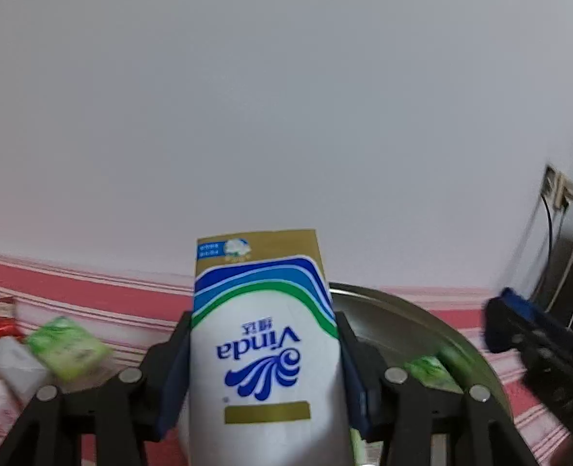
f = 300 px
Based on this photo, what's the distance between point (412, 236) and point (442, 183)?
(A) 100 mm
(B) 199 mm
(A) 100 mm
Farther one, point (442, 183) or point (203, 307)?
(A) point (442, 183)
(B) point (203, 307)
(A) point (442, 183)
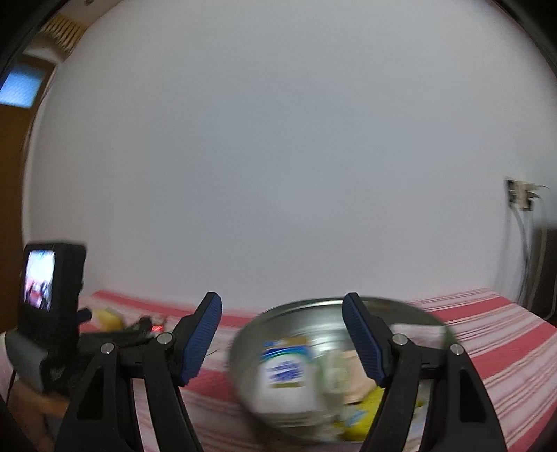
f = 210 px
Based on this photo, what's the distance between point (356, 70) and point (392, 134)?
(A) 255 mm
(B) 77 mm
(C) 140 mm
(C) 140 mm
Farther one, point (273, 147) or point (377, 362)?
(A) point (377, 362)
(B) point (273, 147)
(B) point (273, 147)
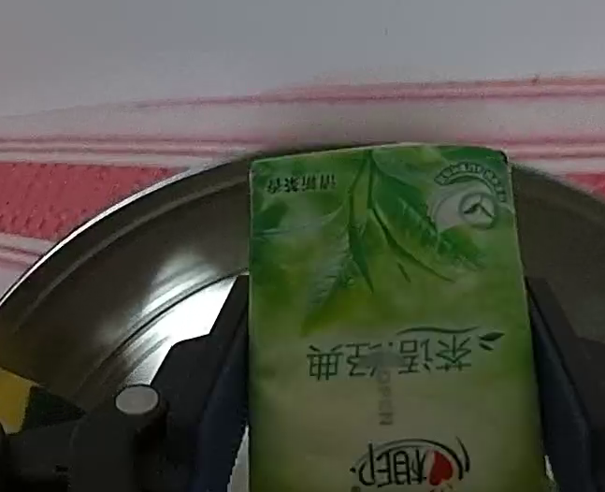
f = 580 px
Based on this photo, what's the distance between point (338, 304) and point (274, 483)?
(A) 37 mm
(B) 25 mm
(A) 37 mm
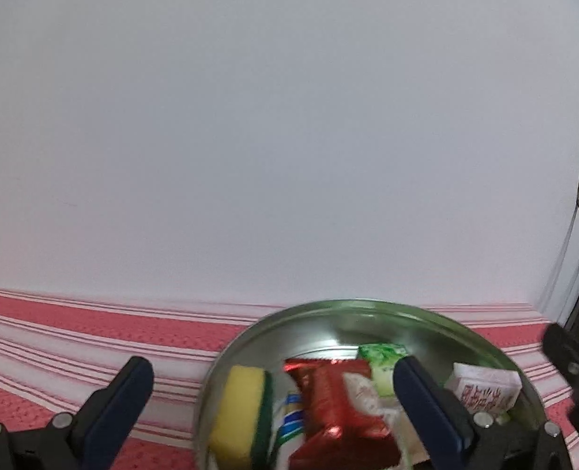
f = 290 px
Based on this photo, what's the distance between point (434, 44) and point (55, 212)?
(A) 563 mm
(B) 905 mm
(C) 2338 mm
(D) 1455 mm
(A) 563 mm
